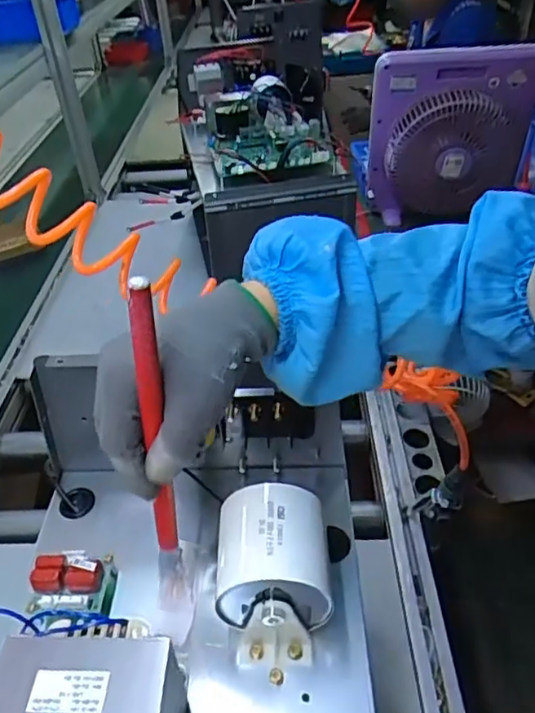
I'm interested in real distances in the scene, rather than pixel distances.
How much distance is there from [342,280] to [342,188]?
64.9 cm

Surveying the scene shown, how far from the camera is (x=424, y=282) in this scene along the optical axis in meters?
0.348

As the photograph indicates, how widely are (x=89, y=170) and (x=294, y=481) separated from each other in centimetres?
119.8

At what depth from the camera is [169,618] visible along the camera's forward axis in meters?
0.433

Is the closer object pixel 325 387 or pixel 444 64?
pixel 325 387

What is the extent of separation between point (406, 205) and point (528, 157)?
0.925 ft

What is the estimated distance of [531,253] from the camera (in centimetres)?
34.0

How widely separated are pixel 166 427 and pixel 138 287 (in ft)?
0.286

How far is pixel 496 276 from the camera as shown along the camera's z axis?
13.62 inches

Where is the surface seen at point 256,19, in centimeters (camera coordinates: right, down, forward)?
(-2.9, -91.6, 153.3)

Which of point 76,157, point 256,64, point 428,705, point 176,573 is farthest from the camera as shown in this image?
point 76,157

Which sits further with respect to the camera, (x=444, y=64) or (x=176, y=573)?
(x=444, y=64)

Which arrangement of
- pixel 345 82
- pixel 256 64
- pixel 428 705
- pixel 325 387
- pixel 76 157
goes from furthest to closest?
pixel 345 82, pixel 76 157, pixel 256 64, pixel 428 705, pixel 325 387

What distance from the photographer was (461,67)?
1071 millimetres

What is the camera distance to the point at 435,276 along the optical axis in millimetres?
348

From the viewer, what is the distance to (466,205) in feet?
4.109

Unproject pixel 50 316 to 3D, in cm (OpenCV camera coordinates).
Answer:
(-40.6, -7.6, 107.4)

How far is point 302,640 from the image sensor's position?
407 mm

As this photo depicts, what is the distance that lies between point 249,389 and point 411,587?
0.375 m

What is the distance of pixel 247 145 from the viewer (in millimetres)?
1048

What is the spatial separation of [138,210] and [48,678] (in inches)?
38.76

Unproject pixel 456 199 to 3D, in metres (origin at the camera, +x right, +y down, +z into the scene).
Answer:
(0.399, -0.332, 1.225)

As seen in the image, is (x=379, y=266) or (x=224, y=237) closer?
(x=379, y=266)
